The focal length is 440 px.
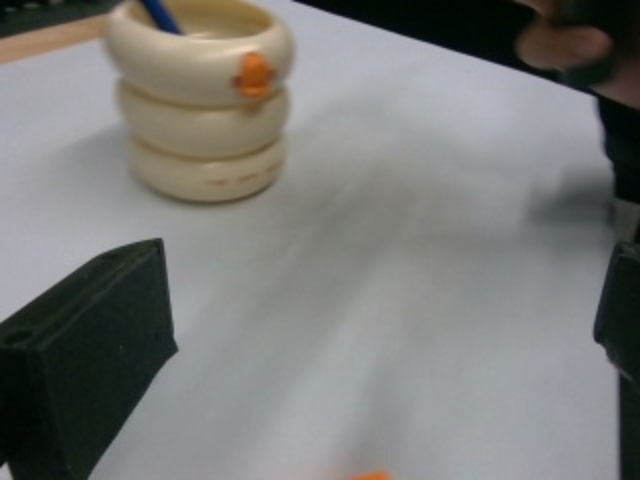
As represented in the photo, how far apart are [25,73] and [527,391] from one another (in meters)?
0.440

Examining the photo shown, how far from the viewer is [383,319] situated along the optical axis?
0.227m

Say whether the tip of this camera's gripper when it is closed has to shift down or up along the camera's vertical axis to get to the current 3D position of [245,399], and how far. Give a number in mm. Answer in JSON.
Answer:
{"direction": "down", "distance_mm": 60}

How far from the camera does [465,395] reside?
20.0cm

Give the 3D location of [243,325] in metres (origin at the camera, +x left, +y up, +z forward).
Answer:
(0.037, -0.042, 0.215)

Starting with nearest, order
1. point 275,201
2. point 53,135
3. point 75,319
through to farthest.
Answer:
point 75,319
point 275,201
point 53,135

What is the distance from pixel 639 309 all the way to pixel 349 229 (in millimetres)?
207

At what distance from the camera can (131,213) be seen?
0.264 m

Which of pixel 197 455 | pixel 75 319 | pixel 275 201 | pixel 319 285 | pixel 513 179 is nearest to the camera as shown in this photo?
pixel 75 319

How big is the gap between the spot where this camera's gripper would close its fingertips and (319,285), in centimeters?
12.9

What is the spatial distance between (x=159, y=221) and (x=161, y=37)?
10.1 centimetres

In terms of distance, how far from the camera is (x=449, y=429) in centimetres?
18.7

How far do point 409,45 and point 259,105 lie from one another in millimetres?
384

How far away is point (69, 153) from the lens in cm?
30.0

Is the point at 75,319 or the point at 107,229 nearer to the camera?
the point at 75,319

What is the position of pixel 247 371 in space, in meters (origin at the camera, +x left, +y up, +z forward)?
(0.033, -0.059, 0.197)

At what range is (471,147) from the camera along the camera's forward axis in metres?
0.375

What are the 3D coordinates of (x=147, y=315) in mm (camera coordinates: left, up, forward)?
(32, -14, 81)

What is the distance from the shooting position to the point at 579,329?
238 mm

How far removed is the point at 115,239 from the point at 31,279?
0.044m

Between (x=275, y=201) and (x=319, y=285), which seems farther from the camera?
(x=275, y=201)

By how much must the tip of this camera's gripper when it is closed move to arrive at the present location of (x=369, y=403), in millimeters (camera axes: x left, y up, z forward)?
(-7, -65, 79)

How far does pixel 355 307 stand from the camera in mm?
231

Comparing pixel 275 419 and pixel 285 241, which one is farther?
pixel 285 241

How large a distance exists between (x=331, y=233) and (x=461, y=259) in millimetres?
83

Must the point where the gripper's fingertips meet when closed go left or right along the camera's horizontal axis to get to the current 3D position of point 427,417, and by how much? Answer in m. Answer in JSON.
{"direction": "right", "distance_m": 0.032}

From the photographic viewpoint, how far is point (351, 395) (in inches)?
7.63
